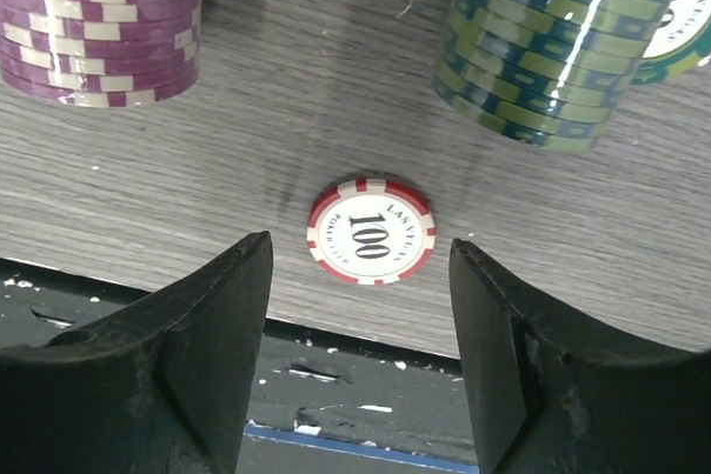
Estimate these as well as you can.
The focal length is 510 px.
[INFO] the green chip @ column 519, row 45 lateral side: Right
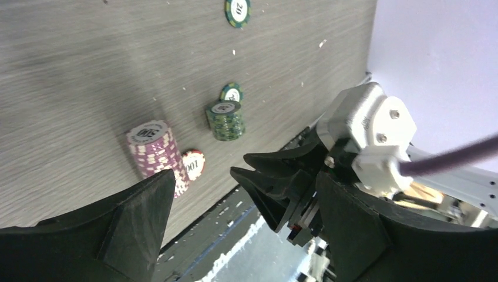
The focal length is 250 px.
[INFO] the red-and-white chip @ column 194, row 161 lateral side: Left
